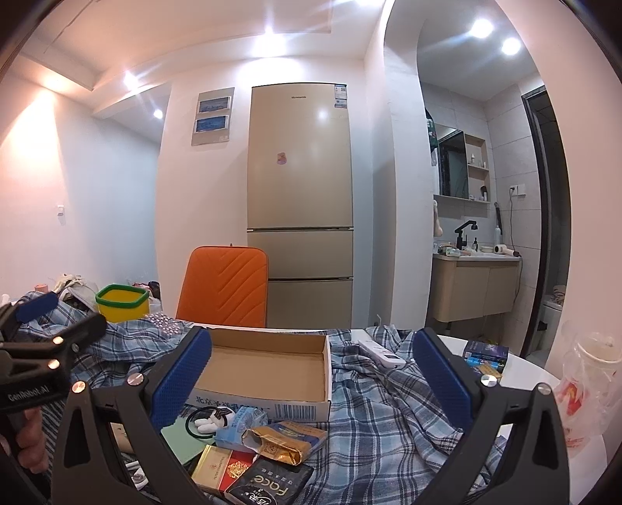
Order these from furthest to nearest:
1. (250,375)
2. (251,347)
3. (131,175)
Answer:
(131,175) > (251,347) > (250,375)

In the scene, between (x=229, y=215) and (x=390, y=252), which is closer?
(x=390, y=252)

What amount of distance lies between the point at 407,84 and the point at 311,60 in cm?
90.4

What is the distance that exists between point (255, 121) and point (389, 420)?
1.308 metres

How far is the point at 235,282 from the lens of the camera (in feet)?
2.418

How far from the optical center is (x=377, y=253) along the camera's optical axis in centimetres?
157.7

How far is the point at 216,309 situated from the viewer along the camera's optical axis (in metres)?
0.748

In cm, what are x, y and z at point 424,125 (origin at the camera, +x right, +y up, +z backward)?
(68.5, 80.6, -115.1)

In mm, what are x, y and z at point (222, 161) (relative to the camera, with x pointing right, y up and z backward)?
(-652, 738, -1595)

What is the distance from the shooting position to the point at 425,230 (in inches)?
48.56

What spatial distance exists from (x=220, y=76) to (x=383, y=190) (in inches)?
65.46

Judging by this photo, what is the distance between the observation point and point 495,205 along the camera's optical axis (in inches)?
64.18

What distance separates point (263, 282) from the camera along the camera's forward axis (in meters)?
0.703

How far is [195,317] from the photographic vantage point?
30.15 inches

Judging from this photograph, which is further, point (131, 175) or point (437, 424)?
point (131, 175)

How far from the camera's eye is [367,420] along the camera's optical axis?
249 millimetres

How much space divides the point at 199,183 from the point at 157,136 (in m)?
2.190

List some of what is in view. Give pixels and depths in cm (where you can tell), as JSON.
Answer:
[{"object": "bagged bottle", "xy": [587, 373]}, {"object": "tissue pack", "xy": [241, 422], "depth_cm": 19.6}, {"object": "blue plaid shirt", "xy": [389, 408], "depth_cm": 25.6}]
